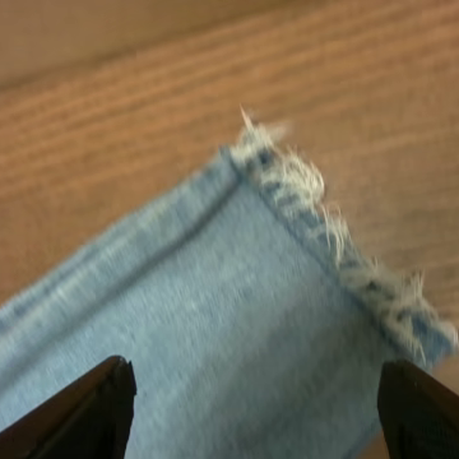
Operator: How far should the end effector advance along its axis to be level with the pale blue cloth seen at (223,288)?
Robot: Approximately 8.2 centimeters.
Operator: How far laterally do the gripper fingers have to travel to be aligned with the pale blue cloth seen at (223,288)?
Robot: Left by 1.4 centimeters.
